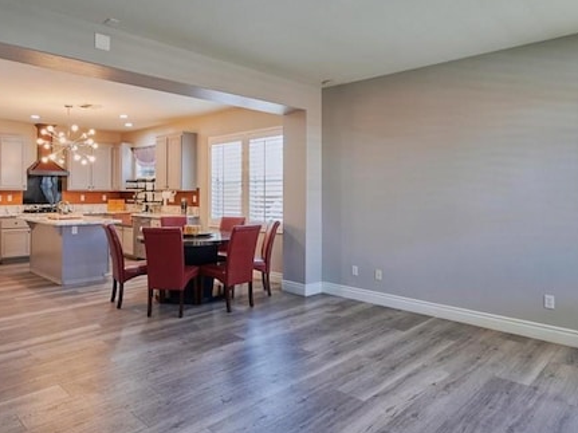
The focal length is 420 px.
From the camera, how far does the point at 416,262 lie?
4993 millimetres

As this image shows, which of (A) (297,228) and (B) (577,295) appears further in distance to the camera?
(A) (297,228)

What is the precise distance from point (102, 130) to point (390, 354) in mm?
8400

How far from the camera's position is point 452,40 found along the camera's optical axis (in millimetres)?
3970

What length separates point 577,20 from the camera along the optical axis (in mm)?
3569

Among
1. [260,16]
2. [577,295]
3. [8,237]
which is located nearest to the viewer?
[260,16]

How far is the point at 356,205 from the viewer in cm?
548

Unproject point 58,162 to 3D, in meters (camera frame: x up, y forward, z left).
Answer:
(1.17, 8.68, 5.00)

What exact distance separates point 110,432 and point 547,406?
2.78 m

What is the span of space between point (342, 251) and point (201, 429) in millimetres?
3495

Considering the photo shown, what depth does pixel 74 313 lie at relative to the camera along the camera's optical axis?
4.67 metres

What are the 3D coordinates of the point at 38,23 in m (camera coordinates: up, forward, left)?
(1.49, 3.03, 1.94)

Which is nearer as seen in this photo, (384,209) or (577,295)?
(577,295)

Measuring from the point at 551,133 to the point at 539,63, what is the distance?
0.68 metres

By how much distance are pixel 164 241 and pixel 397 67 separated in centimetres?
331

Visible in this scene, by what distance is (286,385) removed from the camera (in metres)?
3.08

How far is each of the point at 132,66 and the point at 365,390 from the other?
328 cm

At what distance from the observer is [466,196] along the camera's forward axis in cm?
458

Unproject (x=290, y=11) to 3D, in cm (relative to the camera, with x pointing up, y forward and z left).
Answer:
(165, 326, -1)

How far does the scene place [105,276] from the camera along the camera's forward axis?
648 centimetres

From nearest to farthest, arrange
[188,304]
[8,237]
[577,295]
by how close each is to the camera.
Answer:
[577,295]
[188,304]
[8,237]

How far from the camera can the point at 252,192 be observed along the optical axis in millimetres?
6995

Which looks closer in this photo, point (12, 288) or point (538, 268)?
point (538, 268)
